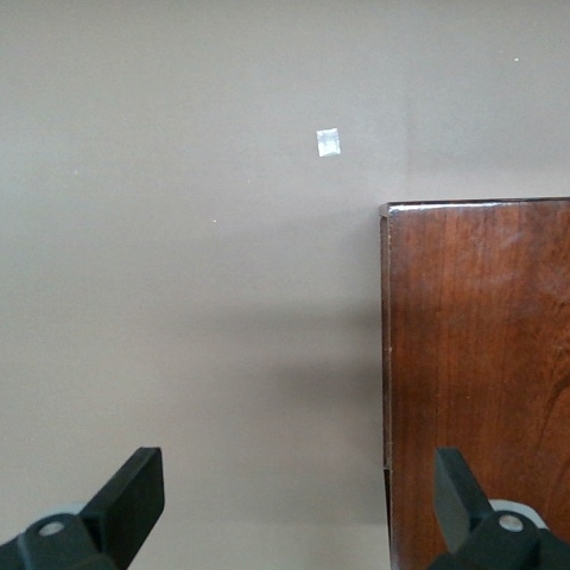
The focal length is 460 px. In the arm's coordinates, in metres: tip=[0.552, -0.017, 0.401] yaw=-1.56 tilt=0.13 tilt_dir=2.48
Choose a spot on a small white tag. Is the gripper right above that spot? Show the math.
Small white tag: at (329, 147)
Going straight down, the gripper lands at: (347, 278)
Gap right in the image ~ -0.018 m
Gap up in the image ~ 0.155 m
Image right, in the arm's axes = (cos(yaw), sin(yaw)) = (cos(-1.56), sin(-1.56)) = (0.011, -1.000)
Image up, in the arm's axes = (-sin(yaw), cos(yaw)) = (1.000, 0.011)
Move = gap right * image right + gap up * image up = -0.018 * (0.011, -1.000) + 0.155 * (1.000, 0.011) = (0.155, 0.020) m
New position = tip + move = (0.552, -0.017) + (0.155, 0.020) = (0.707, 0.003) m
Distance to move = sqrt(0.155**2 + 0.020**2) = 0.156 m
Lined up (within 0.02 m)? 0.156 >= 0.02, so no
